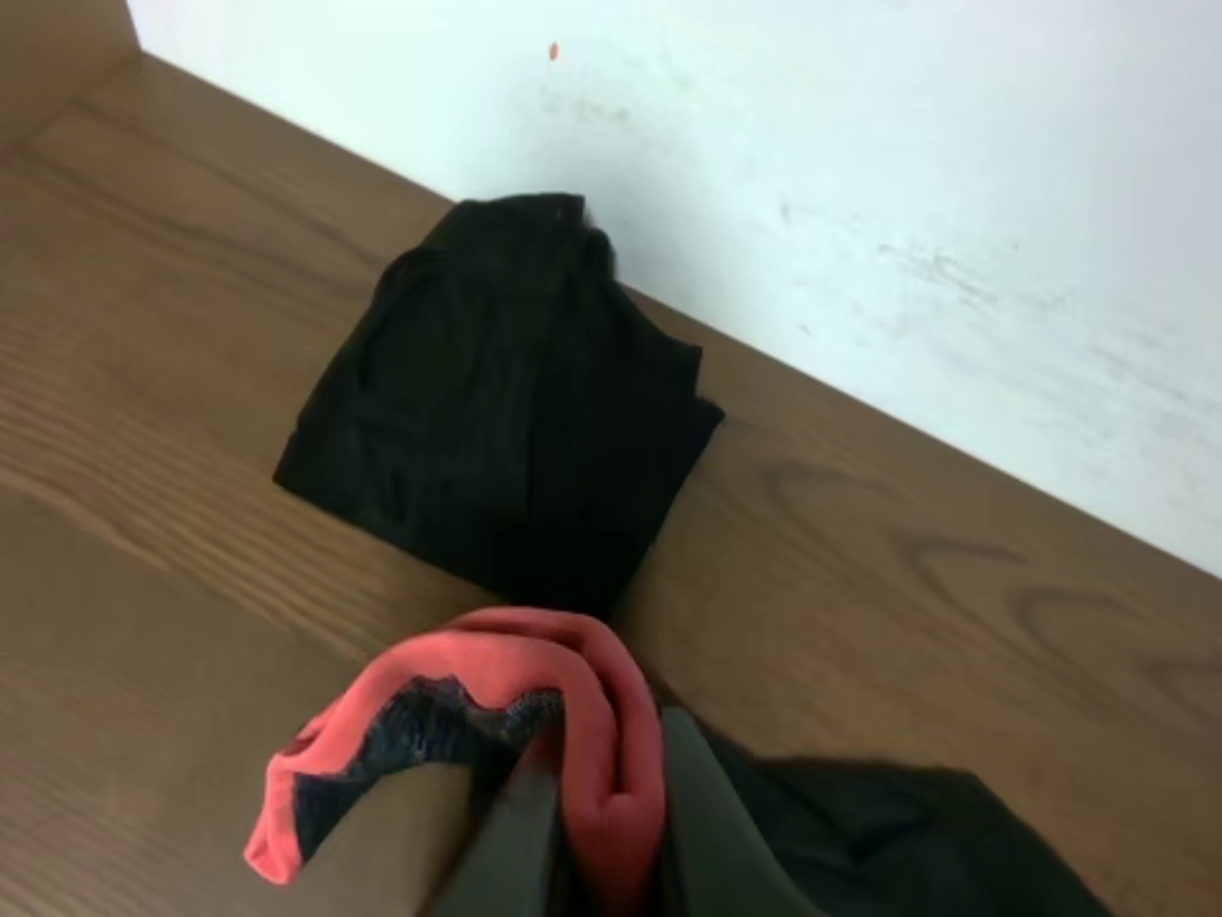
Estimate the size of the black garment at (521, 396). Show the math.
Physical size ≈ 24.3 cm
Endpoints: (431, 560), (607, 241)
Size in the image = √((607 - 431)² + (560 - 241)²) = 364 px
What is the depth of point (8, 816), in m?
0.422
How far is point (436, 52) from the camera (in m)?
0.558
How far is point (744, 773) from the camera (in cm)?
50.4
